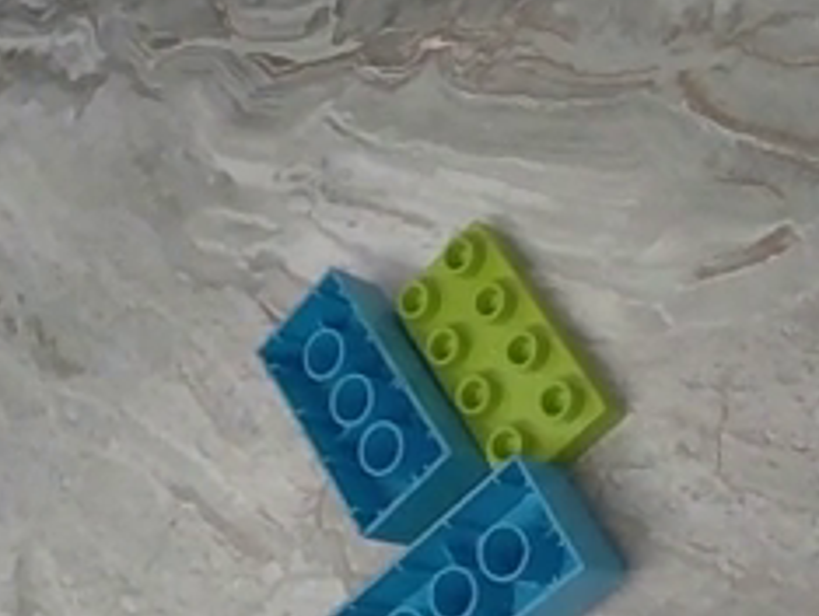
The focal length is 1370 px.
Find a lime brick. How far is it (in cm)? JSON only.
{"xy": [526, 397], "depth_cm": 31.9}
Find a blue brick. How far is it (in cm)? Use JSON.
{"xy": [519, 558], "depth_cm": 31.0}
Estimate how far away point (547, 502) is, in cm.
29.5
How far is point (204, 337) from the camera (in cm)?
39.8
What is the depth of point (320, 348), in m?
0.344
